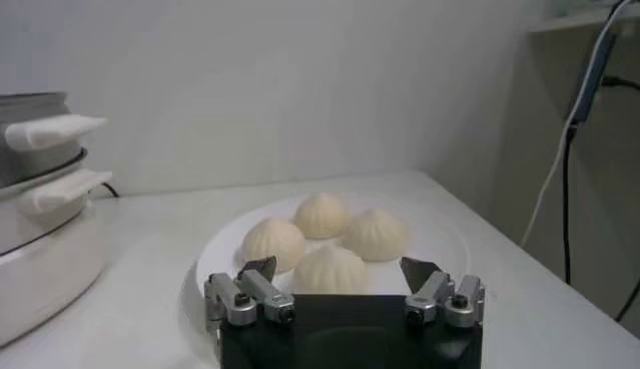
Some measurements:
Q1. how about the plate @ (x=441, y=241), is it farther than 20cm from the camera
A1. Yep.

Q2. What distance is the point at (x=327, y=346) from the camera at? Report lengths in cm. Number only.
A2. 12

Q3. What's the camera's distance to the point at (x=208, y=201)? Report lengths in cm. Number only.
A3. 64

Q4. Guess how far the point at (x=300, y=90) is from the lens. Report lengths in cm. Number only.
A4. 65

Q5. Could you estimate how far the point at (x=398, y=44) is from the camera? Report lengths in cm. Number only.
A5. 63

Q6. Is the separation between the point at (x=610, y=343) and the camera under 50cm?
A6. Yep.

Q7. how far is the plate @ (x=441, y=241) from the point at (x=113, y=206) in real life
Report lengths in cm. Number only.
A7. 60

